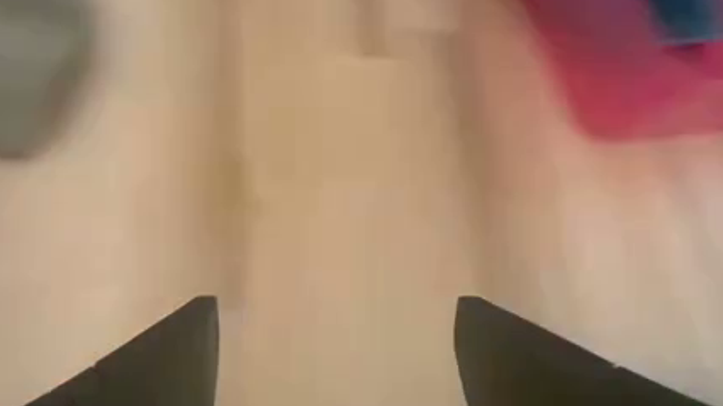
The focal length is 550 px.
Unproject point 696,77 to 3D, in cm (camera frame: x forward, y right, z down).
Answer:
(27.8, 15.4, -5.8)

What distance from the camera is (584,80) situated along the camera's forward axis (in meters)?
0.324

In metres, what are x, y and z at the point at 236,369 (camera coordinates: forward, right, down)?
(0.206, -0.048, 0.064)

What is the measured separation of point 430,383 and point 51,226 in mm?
166

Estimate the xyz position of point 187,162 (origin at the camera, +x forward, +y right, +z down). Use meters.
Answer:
(0.235, -0.077, -0.018)

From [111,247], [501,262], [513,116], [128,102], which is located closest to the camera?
[111,247]

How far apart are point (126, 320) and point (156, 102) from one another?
0.100 m

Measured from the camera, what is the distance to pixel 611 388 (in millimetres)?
72

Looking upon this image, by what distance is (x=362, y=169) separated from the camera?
266mm

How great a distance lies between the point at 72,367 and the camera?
7.27 inches

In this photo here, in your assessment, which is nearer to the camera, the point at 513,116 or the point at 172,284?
the point at 172,284

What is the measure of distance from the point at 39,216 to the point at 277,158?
10.3 centimetres

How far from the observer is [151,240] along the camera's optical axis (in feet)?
0.705

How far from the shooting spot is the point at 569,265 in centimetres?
28.7

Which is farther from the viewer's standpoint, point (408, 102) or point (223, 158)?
point (408, 102)

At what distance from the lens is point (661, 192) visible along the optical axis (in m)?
0.332

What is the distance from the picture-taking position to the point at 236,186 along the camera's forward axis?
23.9 cm

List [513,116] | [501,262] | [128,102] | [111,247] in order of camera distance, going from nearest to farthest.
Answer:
[111,247]
[128,102]
[501,262]
[513,116]

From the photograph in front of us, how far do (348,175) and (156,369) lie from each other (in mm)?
197

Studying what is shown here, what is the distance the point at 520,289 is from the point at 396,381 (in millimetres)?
80

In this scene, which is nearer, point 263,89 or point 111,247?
point 111,247

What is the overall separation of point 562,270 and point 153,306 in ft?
0.640

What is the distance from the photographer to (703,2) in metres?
0.336
